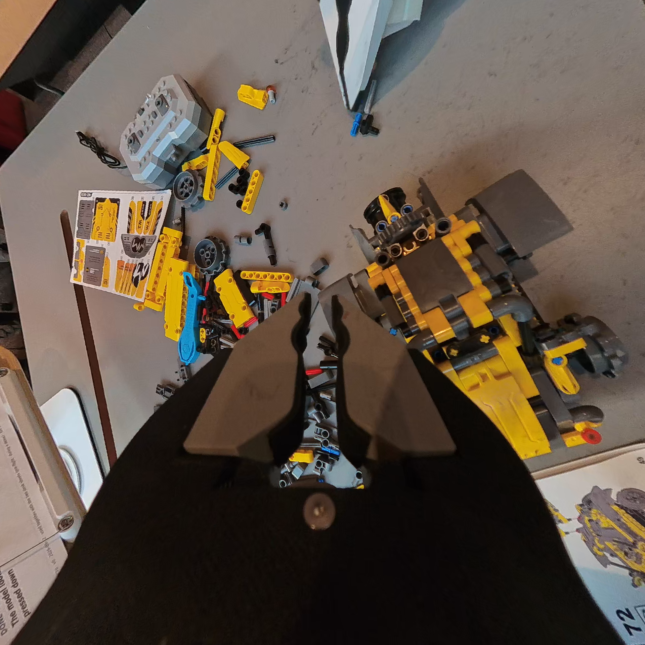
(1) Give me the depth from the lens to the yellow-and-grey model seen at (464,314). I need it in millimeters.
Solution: 120 mm.
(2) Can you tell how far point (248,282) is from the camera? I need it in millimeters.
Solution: 269 mm.
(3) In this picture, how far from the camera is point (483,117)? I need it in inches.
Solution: 7.5 in.
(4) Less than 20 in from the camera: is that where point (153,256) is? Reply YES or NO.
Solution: YES.
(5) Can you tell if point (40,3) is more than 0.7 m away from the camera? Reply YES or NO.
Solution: NO.
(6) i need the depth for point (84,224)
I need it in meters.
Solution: 0.369 m.
